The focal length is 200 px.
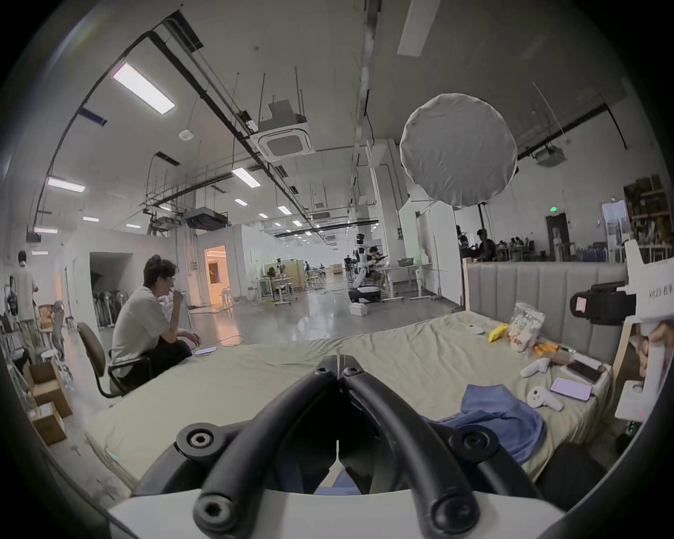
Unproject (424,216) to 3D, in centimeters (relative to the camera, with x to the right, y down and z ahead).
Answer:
(181.9, -112.4, 383.4)

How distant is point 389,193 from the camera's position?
6046 millimetres

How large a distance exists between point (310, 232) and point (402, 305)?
16.070ft

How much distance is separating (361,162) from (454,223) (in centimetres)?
538.8

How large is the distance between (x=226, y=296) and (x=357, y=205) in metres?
5.894

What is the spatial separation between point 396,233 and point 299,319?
155.67 inches

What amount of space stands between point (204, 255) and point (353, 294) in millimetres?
6097

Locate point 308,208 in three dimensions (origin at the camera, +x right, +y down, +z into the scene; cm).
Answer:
(-117.9, -252.3, 790.1)

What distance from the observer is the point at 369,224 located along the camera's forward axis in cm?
718.5

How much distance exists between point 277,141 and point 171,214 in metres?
5.463

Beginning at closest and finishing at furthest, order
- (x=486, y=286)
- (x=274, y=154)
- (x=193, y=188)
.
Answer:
(x=486, y=286), (x=274, y=154), (x=193, y=188)

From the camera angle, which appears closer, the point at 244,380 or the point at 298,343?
the point at 244,380

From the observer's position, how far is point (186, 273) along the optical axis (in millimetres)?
6004

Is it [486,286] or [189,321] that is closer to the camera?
[486,286]

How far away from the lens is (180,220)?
19.083ft

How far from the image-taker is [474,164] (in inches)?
39.58

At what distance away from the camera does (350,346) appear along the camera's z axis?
3.517 feet

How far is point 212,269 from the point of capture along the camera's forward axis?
669.8 cm

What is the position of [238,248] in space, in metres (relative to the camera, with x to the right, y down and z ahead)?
(-3.598, -0.793, 6.684)

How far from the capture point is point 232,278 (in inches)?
262.28

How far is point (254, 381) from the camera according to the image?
75.5cm

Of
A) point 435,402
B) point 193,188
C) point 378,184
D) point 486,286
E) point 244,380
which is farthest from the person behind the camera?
point 378,184
